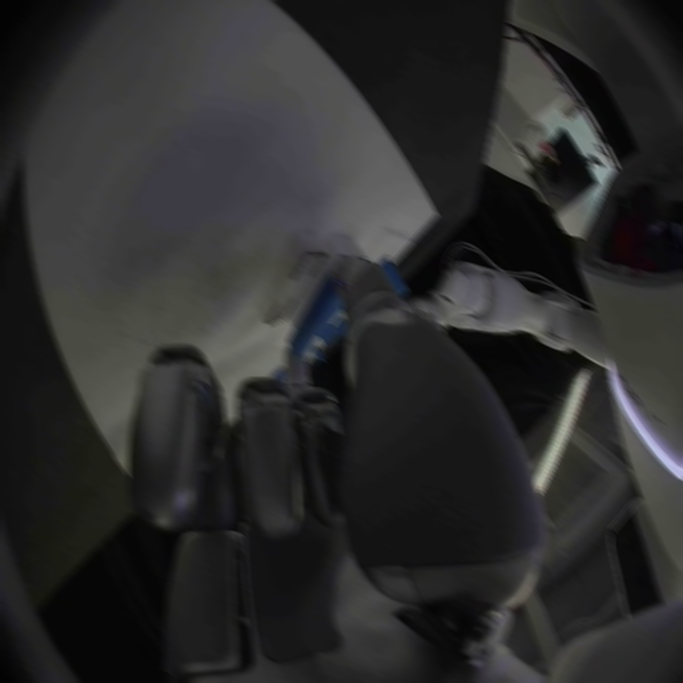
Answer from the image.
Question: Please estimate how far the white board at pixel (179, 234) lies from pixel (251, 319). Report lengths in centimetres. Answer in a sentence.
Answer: Taking depth into account, the white board at pixel (179, 234) and pixel (251, 319) are 9 centimeters apart.

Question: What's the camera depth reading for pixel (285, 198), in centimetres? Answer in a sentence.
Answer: The distance from the camera to pixel (285, 198) comes out to 9 centimeters.

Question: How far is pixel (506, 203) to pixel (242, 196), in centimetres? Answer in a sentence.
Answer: The real-world distance between pixel (506, 203) and pixel (242, 196) is approximately 145 centimeters.

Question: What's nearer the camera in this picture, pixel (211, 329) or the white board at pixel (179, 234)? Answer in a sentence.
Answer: Looking at pixel (211, 329) and the white board at pixel (179, 234), the camera sits closer to the white board at pixel (179, 234).

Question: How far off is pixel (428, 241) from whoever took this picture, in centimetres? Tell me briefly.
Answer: Along the camera's viewing axis, pixel (428, 241) is 43 centimeters out.

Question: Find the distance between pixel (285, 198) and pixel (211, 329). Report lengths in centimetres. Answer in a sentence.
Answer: The vector from pixel (285, 198) to pixel (211, 329) has a length of 7 centimeters.

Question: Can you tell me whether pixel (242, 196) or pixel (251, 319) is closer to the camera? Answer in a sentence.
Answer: Of the two, pixel (242, 196) and pixel (251, 319), the one nearest the camera is pixel (242, 196).

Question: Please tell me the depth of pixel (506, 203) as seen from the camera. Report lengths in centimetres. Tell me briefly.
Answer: From the lens, pixel (506, 203) is about 97 centimeters away.

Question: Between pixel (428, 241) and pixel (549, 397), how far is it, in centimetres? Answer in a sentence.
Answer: Measured in 3D, the distance from pixel (549, 397) to pixel (428, 241) is 126 centimeters.

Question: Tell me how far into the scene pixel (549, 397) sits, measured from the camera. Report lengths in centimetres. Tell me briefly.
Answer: The depth of pixel (549, 397) is 96 centimeters.

